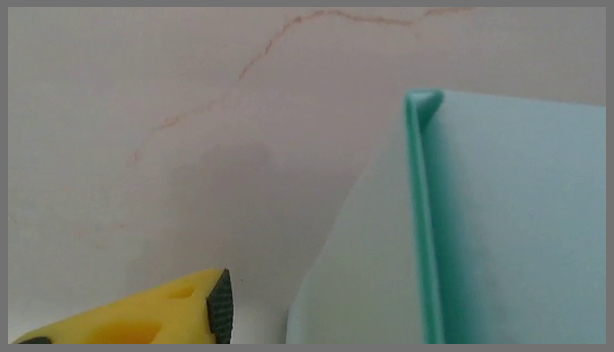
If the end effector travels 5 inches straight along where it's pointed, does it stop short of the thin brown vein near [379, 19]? Nope.
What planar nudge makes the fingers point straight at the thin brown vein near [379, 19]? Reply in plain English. Approximately 0.9 inches right and 1.7 inches up.
